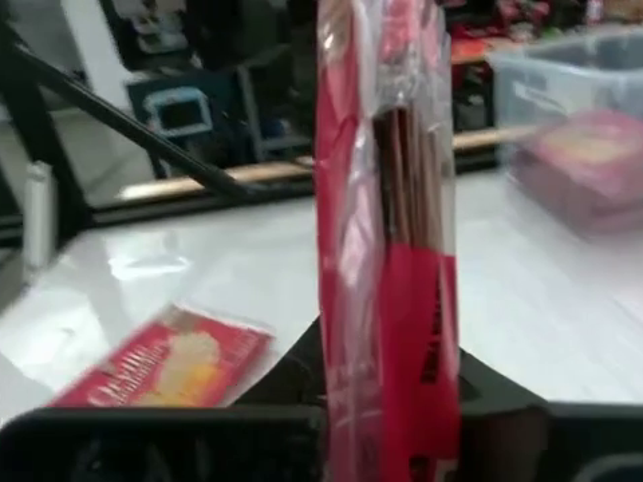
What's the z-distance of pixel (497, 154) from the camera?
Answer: 0.58 m.
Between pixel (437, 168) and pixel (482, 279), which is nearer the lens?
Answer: Pixel (437, 168).
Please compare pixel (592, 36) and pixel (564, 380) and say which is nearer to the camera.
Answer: Pixel (564, 380).
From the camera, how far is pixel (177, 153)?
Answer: 0.53 m.
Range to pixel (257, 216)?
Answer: 0.54 m.
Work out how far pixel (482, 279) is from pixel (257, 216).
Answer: 0.29 m.
